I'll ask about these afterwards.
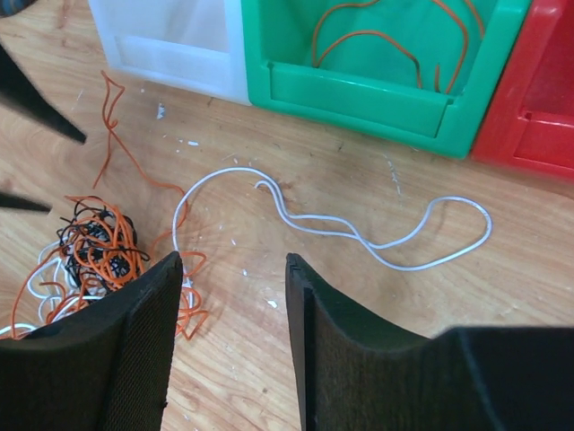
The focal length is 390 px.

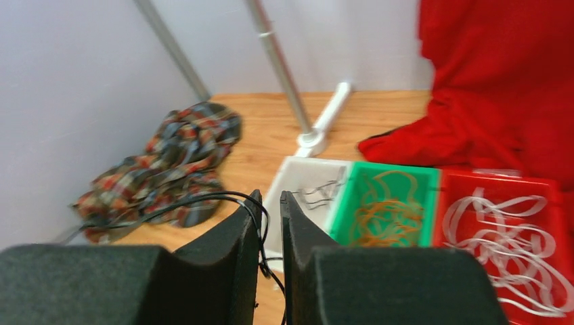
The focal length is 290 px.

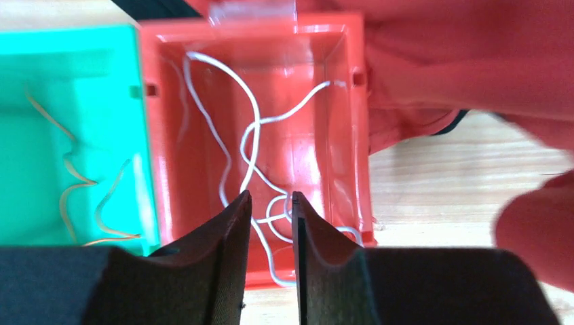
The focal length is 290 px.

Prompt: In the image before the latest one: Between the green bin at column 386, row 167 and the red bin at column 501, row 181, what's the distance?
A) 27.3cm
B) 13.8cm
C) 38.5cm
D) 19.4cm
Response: B

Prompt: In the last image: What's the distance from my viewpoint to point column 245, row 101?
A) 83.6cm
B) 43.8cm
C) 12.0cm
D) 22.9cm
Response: D

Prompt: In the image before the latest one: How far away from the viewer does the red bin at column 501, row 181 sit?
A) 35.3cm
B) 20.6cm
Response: A

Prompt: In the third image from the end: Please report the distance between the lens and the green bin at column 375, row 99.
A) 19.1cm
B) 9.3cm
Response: A

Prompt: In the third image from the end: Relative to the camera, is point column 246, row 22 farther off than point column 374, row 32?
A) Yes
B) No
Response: B

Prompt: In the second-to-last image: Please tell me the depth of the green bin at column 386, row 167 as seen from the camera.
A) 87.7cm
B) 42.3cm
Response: B

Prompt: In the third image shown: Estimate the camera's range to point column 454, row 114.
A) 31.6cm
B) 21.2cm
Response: B

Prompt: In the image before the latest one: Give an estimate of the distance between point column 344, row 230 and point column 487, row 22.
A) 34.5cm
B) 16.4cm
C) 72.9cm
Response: A

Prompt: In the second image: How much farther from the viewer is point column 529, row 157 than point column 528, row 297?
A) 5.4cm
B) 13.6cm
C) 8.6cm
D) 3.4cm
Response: C

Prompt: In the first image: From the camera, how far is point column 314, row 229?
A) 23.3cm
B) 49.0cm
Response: A

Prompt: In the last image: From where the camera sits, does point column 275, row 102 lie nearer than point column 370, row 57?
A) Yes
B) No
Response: B

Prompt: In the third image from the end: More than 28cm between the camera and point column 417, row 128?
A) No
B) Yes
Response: A

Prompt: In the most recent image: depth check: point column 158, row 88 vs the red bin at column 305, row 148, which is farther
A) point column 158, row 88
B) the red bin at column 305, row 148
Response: B

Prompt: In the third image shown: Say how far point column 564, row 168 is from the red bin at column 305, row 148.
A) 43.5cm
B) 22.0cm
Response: B

